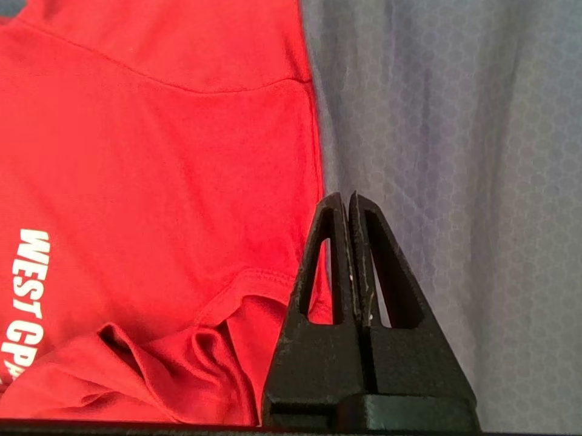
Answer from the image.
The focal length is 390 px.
**please estimate depth for the surface at x=472, y=310
[inches] Round it.**
7

**please estimate depth for the surface at x=511, y=271
[inches] Round it.**
8

**please estimate depth for the surface at x=6, y=172
[inches] Round it.**
11

**please estimate depth for the surface at x=354, y=131
[inches] Round it.**
8

**please estimate depth for the surface at x=68, y=149
[inches] Round it.**
10

**please estimate depth for the surface at x=180, y=167
[inches] Round it.**
9

